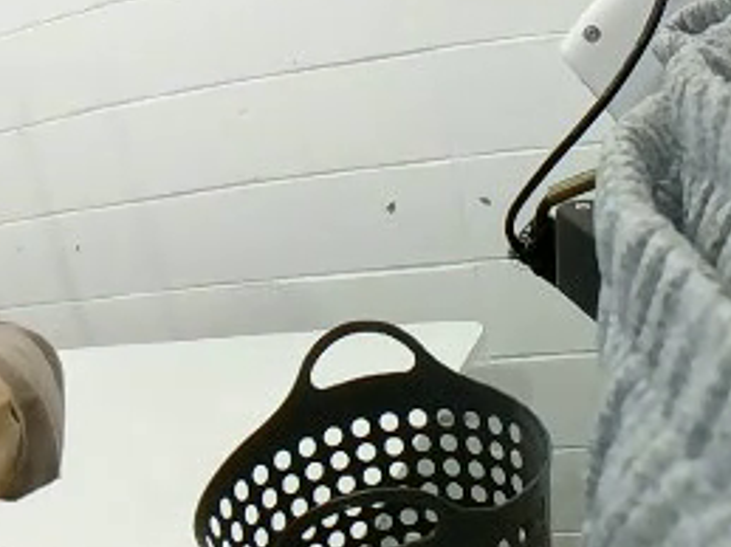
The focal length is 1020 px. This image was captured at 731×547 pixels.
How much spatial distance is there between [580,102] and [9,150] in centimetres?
116.8

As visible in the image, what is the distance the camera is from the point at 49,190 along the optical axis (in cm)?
206.1

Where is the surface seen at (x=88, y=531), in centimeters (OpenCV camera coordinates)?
(-31.2, 27.7, 108.1)

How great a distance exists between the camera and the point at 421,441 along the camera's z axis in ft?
2.570

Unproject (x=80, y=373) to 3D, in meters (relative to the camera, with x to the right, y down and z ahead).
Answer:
(-0.449, 0.148, 1.558)

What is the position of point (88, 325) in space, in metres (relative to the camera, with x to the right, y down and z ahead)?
(-0.592, 0.101, 2.126)

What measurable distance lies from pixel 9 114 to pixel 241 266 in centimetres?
60.1

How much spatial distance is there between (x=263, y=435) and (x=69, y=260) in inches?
58.05

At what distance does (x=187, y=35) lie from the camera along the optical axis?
1875 millimetres

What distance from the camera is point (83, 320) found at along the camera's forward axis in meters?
2.129

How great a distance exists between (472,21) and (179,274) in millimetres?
760

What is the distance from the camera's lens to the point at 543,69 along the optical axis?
170.8 cm

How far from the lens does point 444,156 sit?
5.885 ft

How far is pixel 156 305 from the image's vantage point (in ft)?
6.755

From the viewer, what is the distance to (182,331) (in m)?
2.057

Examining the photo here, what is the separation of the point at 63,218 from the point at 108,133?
0.709 feet

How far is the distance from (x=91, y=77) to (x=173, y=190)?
28.2 cm

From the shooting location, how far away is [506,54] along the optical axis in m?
1.719
